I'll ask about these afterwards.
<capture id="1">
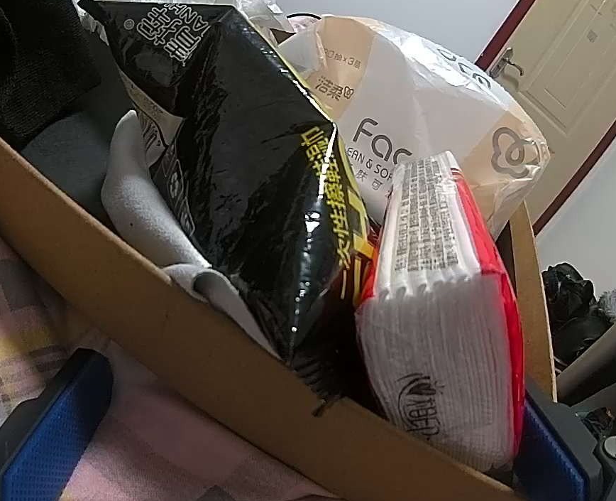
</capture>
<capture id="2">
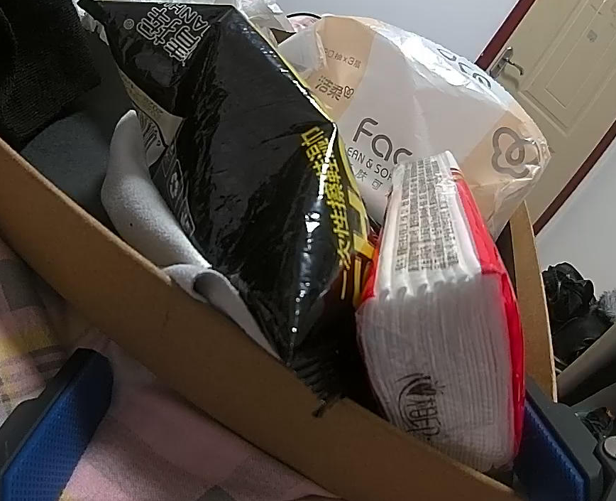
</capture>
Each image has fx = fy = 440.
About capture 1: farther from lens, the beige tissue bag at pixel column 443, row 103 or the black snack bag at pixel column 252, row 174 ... beige tissue bag
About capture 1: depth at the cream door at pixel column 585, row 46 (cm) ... 196.1
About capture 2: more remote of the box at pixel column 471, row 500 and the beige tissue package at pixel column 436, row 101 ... beige tissue package
